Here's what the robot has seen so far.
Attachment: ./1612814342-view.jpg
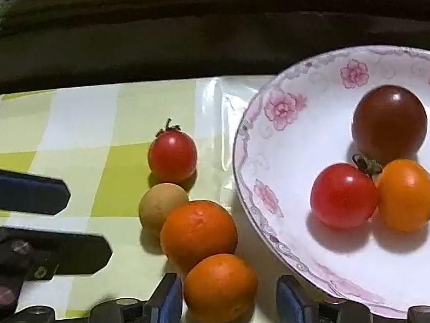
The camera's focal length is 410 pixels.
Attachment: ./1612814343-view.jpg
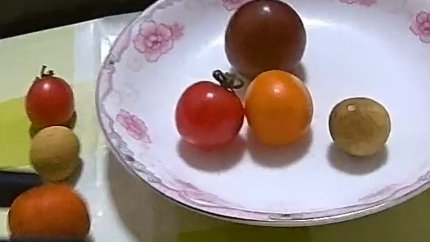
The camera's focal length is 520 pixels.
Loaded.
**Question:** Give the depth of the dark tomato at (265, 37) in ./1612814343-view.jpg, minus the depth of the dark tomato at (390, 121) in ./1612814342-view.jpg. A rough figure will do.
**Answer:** 5 centimetres

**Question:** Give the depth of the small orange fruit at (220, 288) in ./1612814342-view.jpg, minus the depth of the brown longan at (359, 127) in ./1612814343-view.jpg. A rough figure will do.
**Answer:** -5 centimetres

